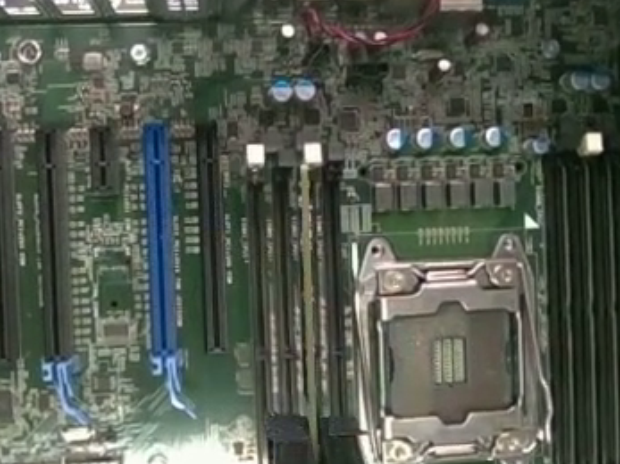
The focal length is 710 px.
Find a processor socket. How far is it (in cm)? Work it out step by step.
Pixel: (451, 381)
Edge pixels: (448, 261), (456, 461)
Span in pixels = sqrt((456 - 448)**2 + (461 - 261)**2) = 200 px
Real span ~ 8.3 cm
Depth = focal length * real span / span in pixels = 710 * 8.3 / 200 = 29.5 cm
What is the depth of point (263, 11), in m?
0.28
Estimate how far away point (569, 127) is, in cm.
29.3
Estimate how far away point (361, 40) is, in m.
0.28
